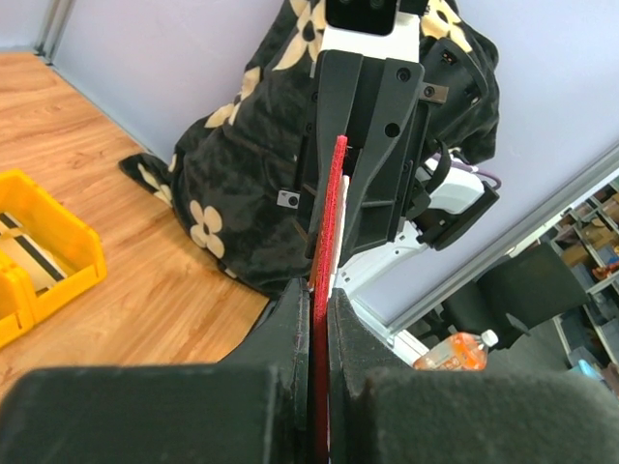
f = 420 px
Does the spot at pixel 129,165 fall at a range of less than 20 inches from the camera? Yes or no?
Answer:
No
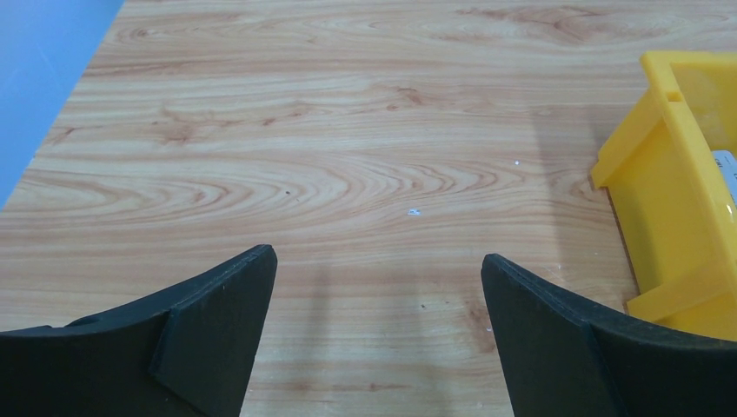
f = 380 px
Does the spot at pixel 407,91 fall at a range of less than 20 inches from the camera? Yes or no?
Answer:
Yes
